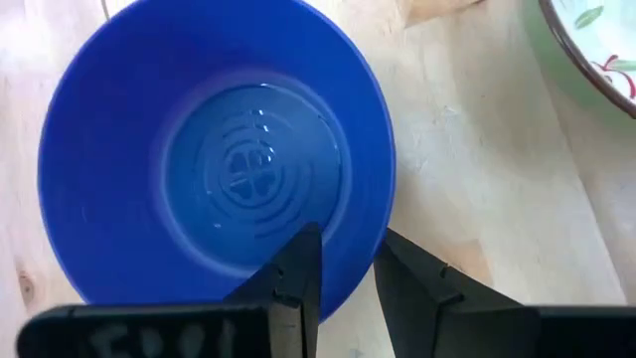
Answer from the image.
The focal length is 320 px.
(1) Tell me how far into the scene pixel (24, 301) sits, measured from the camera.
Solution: 17.8 centimetres
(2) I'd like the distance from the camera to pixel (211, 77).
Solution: 14.0 centimetres
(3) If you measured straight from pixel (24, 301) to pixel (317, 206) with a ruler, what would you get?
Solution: 17.7 centimetres
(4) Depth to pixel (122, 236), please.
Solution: 12.6 centimetres
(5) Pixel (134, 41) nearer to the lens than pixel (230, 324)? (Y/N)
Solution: N
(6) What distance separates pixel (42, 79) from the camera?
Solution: 17.8 centimetres
